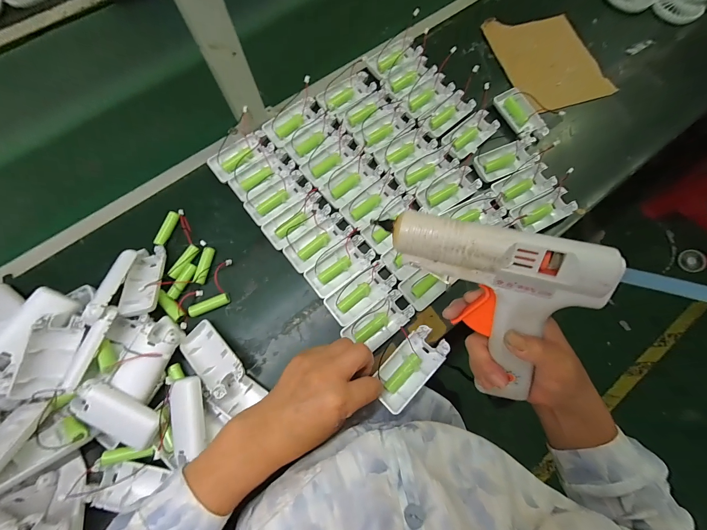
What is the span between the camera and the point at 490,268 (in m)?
0.244

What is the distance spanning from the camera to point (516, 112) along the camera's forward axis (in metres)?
0.461

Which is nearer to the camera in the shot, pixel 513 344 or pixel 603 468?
pixel 513 344

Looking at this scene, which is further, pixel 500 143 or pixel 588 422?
pixel 500 143

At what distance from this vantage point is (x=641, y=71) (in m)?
0.460

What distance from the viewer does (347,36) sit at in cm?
53.5

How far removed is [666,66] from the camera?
520 mm

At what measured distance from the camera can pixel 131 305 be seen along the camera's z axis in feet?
1.212

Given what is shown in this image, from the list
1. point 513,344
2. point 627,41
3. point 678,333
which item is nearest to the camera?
point 513,344

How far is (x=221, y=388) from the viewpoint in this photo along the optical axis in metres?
0.341

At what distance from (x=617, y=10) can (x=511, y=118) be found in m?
0.297

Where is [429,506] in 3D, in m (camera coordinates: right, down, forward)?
(0.052, 0.166, 0.206)

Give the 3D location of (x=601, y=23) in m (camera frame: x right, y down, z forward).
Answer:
(0.416, -0.406, 0.500)

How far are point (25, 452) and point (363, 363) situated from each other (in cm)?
37.7

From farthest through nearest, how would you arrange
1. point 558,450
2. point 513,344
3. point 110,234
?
point 110,234
point 558,450
point 513,344

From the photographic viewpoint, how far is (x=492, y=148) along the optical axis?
0.437 m

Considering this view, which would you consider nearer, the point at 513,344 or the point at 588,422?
the point at 513,344

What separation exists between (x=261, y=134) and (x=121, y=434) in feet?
1.371

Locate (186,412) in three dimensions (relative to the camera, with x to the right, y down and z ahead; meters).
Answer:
(-0.183, 0.162, 0.327)

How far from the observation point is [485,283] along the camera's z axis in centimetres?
25.8

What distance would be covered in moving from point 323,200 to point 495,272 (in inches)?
10.49

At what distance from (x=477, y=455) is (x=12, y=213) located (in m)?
0.698

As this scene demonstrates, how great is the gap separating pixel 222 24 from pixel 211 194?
207 millimetres
